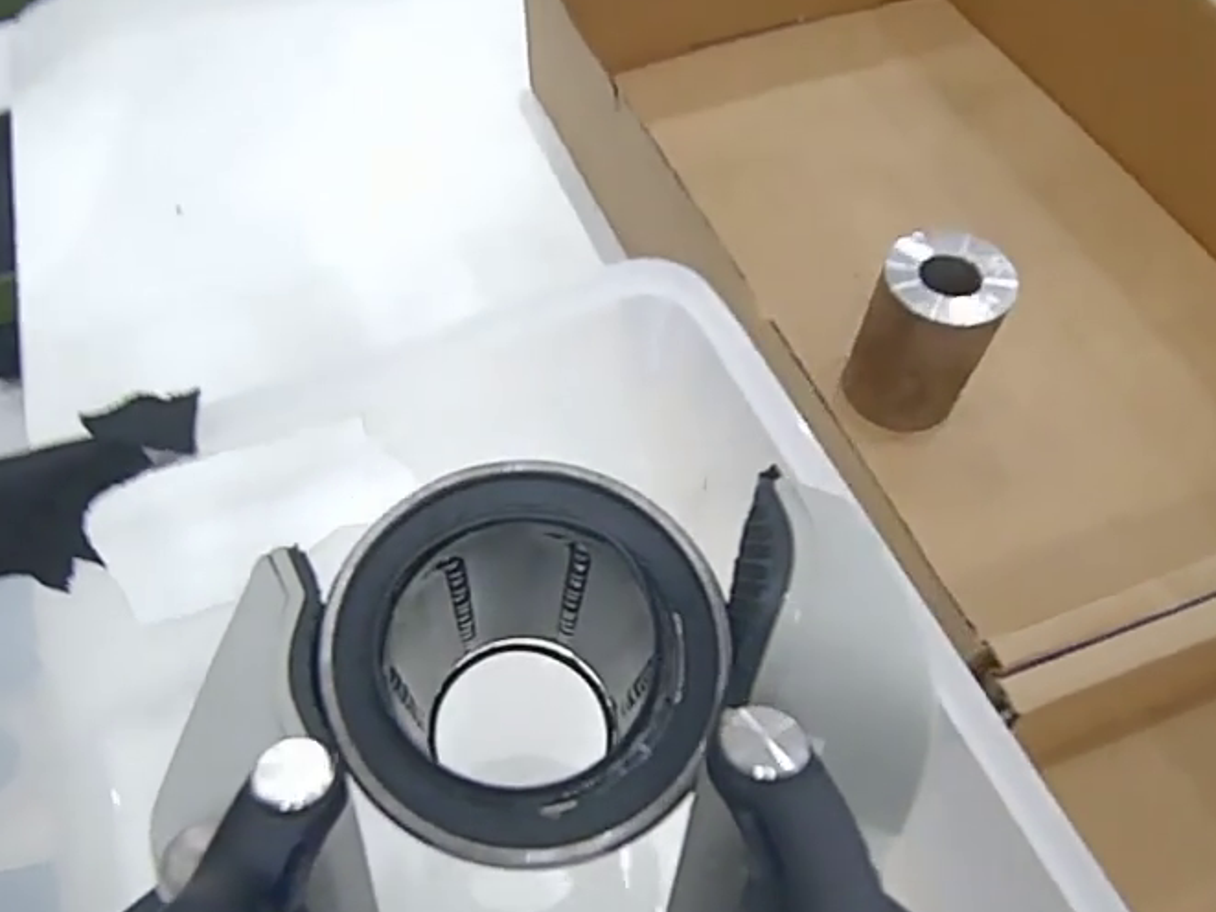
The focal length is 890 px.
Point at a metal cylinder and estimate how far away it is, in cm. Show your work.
Position in the image: (944, 293)
Endpoints: (878, 423), (972, 236)
Size in pixels = √((972 - 878)² + (423 - 236)²) = 209 px
Actual size ≈ 6.1 cm
Depth = focal length × actual size / size in pixels = 890 × 6.1 / 209 = 26.0 cm
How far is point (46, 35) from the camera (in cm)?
44.4
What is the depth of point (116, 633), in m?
0.23
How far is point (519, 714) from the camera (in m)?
0.25
